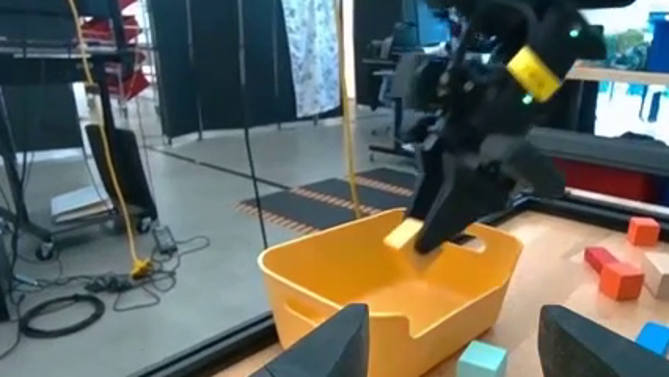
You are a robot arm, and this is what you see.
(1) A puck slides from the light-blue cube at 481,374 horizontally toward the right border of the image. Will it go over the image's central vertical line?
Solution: No
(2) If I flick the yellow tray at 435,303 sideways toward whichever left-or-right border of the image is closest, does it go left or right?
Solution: Right
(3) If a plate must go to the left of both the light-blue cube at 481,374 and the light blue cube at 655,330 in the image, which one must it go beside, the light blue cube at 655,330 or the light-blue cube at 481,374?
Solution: The light-blue cube
